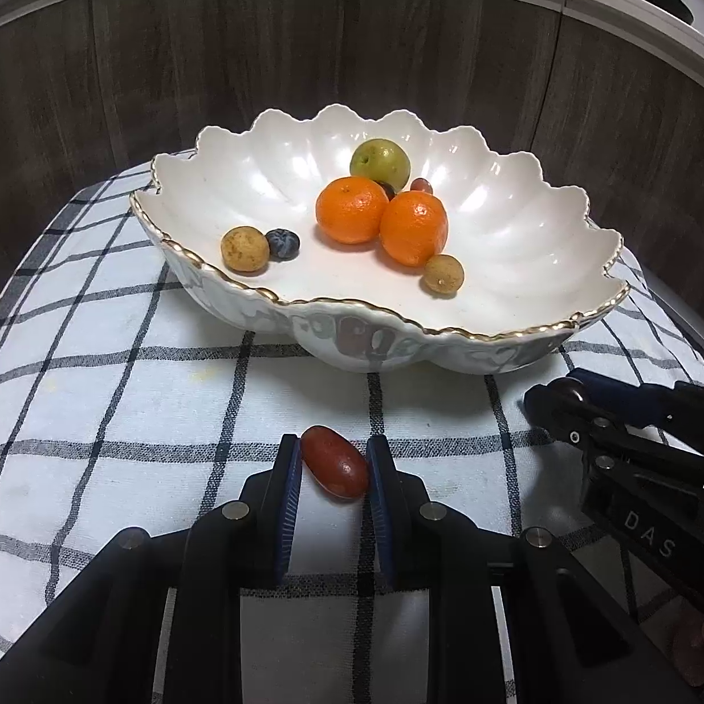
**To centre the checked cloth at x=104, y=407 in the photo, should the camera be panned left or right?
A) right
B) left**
B

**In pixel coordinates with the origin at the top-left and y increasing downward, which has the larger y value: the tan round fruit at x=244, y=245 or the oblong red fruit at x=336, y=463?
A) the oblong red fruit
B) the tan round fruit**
A

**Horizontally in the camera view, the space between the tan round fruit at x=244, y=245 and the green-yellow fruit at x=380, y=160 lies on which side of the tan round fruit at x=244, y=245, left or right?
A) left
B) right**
B

